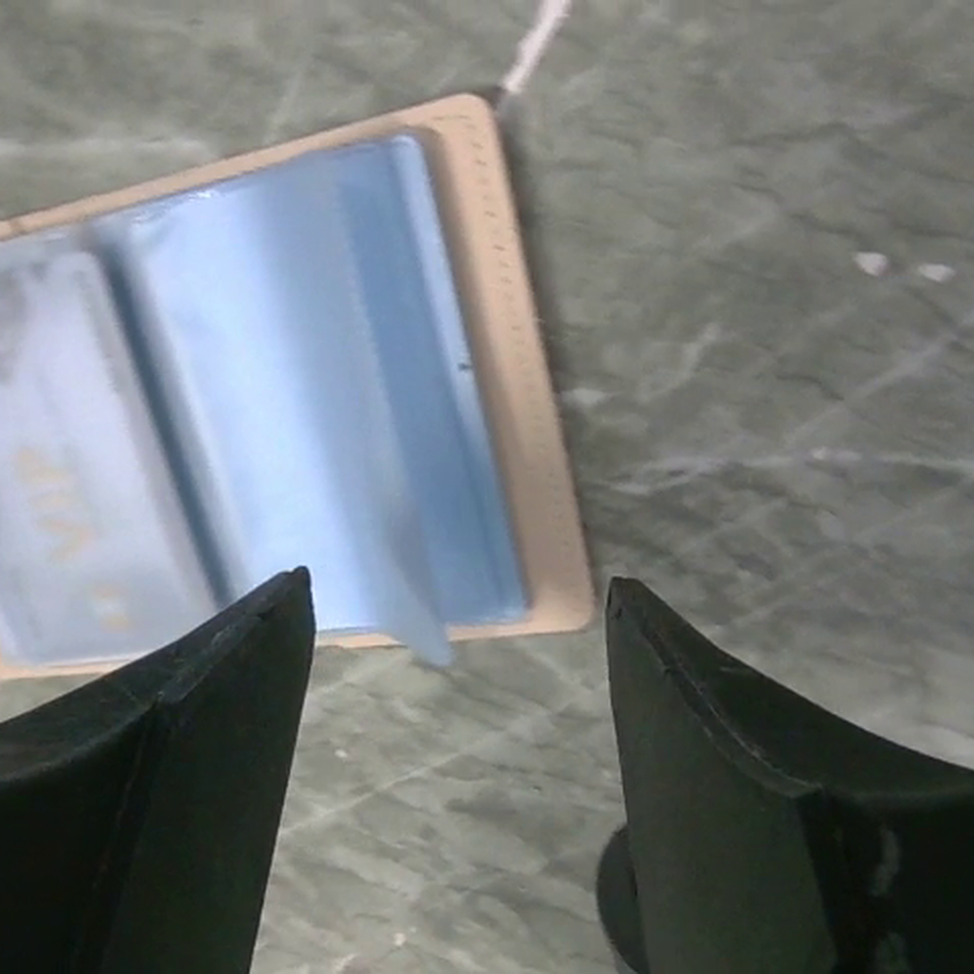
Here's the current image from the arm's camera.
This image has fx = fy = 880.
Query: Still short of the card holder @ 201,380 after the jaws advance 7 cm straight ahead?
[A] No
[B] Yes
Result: [A]
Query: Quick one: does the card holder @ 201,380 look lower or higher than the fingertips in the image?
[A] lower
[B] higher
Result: [B]
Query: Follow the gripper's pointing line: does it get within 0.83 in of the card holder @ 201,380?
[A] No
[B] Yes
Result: [A]
